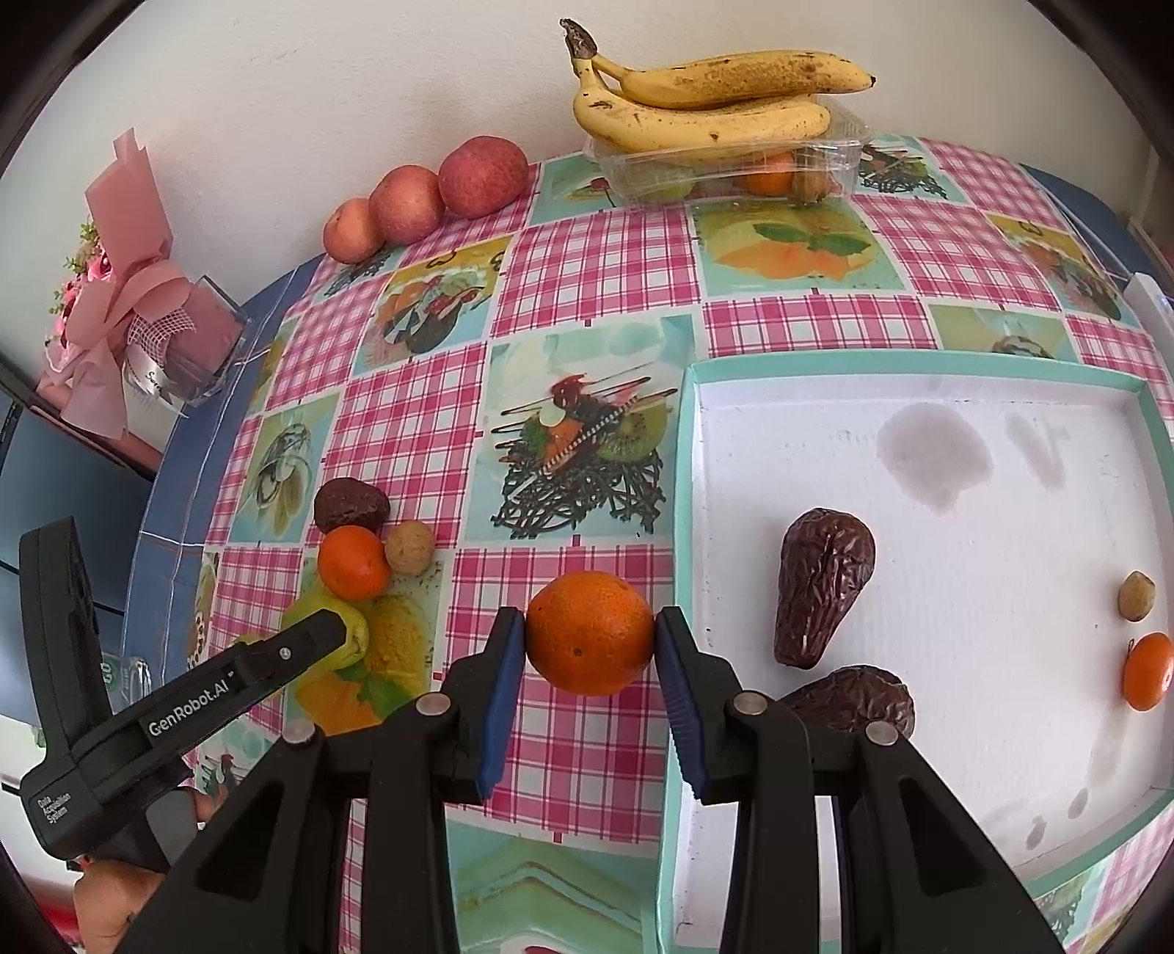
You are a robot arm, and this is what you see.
Length of the green fruit at (637, 435) (inches)?
Roughly 1.5 inches.

If I'm looking through this camera, how far away is the orange at (588, 627) (inches)?
Roughly 4.4 inches.

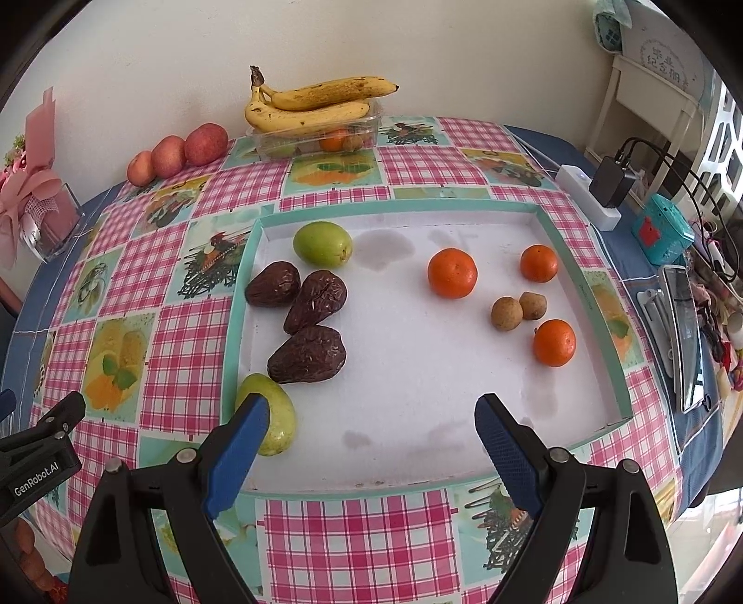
If I'm looking through this camera, how far away is the tray at (390, 424) (inches)?
Roughly 7.1 inches.

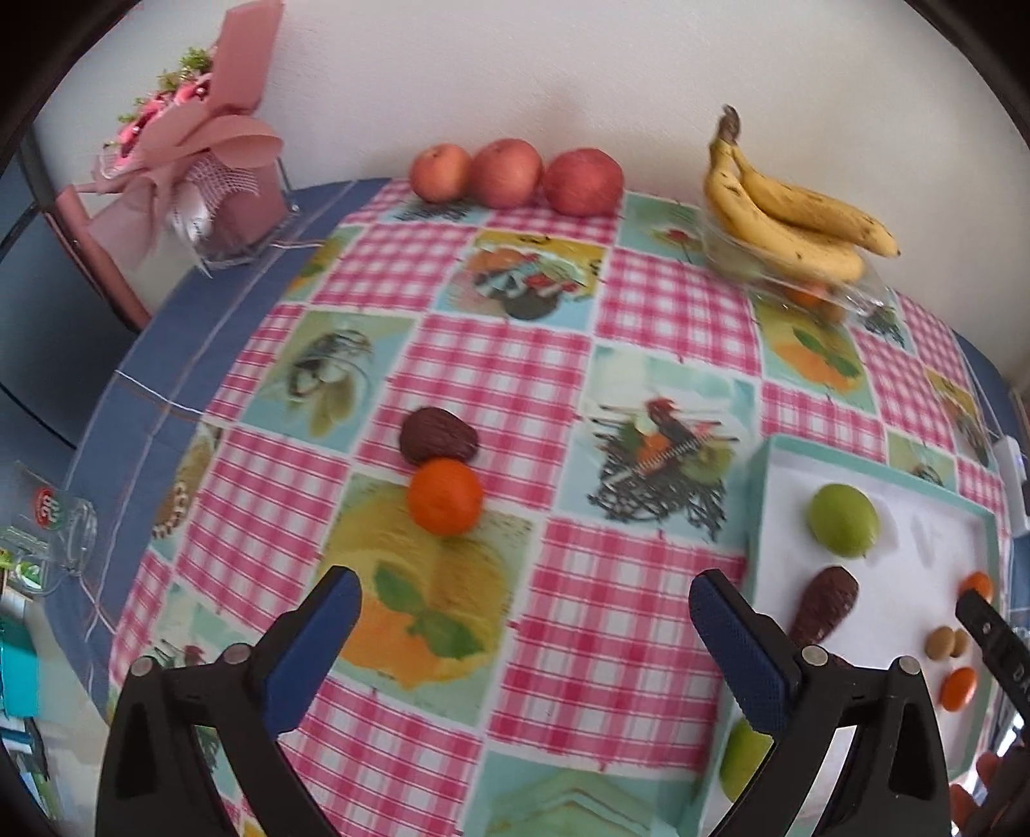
If I'm looking through this camera, how far away is the small orange at (445, 492) (inches)?
Roughly 7.3 inches.

